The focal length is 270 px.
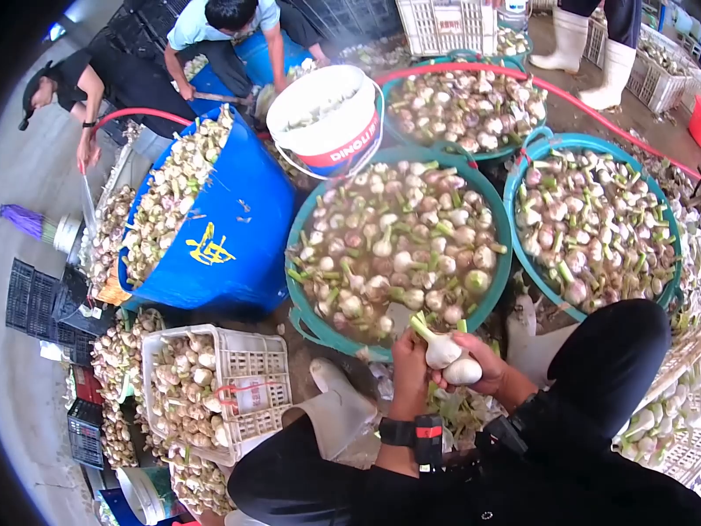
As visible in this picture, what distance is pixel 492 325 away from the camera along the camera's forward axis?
1.967 ft

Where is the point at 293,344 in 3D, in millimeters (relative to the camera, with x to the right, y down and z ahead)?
(-183, 253, 812)

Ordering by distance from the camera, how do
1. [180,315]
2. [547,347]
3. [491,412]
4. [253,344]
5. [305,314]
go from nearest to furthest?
[547,347]
[491,412]
[305,314]
[253,344]
[180,315]

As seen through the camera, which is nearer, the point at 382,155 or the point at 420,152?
the point at 420,152

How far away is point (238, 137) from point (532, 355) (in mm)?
817

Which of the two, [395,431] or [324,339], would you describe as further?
[324,339]

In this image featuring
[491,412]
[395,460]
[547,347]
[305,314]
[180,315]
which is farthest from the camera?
[180,315]

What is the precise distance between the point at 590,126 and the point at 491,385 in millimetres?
1062

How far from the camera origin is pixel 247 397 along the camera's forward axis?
606 millimetres

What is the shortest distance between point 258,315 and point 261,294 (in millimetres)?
133

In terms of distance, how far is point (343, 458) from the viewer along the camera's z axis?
0.62 metres

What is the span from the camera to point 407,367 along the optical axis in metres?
0.34

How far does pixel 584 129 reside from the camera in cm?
62.0

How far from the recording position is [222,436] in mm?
490

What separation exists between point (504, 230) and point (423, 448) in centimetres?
44.9

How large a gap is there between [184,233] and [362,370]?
1.871ft

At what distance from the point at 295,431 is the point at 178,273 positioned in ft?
1.39

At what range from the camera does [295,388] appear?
0.74m

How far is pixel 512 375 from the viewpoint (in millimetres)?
295

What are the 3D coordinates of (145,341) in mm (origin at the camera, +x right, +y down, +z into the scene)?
(-780, 270, 762)

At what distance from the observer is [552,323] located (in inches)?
21.22

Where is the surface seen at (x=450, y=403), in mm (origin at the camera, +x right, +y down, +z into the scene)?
(216, 313, 513)
